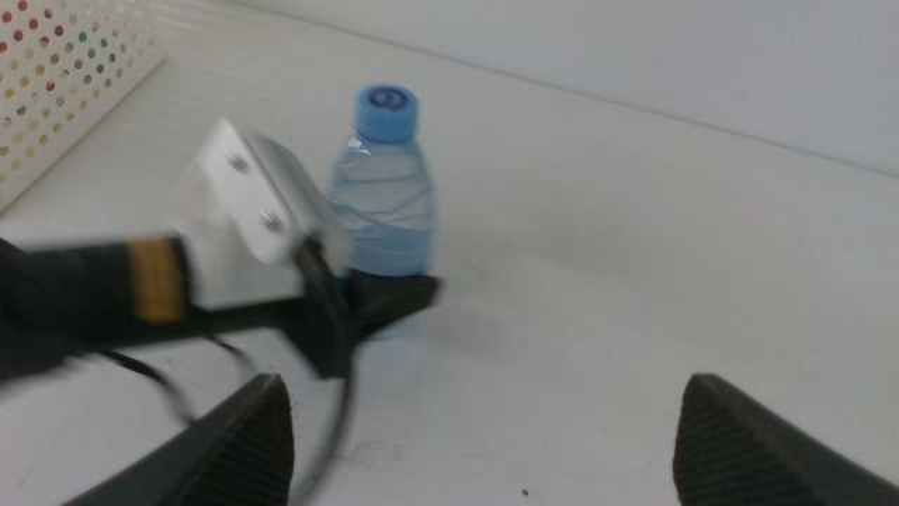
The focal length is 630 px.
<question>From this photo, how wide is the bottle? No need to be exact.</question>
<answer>about 5 cm</answer>
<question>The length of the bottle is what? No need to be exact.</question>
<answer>about 10 cm</answer>
